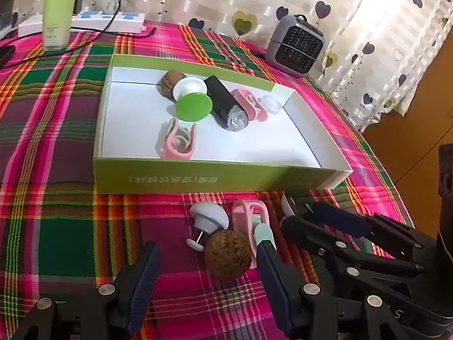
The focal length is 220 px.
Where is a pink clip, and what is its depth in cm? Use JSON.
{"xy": [181, 142], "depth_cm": 16.9}
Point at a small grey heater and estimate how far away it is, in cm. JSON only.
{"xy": [295, 46], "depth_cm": 37.5}
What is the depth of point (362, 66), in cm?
66.3
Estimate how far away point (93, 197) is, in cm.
13.3
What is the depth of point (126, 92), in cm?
20.3
